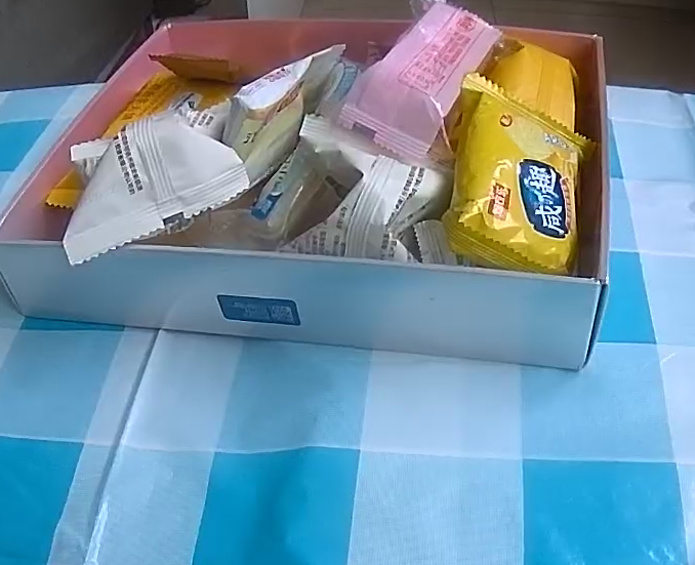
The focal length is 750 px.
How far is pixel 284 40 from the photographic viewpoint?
0.427 metres

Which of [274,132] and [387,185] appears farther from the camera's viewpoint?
[274,132]

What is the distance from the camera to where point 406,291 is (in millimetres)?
270

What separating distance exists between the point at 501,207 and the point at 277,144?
0.107 metres

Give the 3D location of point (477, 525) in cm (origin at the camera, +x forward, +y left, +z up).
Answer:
(23.7, -4.1, -7.9)

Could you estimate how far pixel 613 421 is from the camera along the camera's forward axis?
262 mm

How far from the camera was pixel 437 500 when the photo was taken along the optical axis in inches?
9.65

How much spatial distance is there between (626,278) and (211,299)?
6.84 inches

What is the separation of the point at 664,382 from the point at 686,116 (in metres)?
0.208

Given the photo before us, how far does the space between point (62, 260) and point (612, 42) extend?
1.089 metres

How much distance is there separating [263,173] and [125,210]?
0.066 meters

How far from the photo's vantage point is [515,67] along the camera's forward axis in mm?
342

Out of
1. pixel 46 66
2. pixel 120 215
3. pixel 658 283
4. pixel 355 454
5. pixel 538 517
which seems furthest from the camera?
pixel 46 66

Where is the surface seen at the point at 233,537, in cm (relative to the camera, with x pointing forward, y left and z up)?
(24.7, 4.1, -8.5)

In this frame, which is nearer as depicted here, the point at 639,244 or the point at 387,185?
the point at 387,185

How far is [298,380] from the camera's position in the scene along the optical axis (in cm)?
28.7

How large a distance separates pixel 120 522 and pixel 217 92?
0.717 feet

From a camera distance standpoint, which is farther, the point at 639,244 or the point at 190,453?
the point at 639,244

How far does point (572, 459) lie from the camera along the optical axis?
25.2 centimetres

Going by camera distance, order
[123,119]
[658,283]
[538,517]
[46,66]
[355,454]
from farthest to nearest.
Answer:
[46,66], [123,119], [658,283], [355,454], [538,517]

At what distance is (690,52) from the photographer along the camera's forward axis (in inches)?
45.19

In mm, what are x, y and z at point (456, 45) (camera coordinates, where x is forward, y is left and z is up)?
(325, -45, 106)

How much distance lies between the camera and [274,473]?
0.261 metres
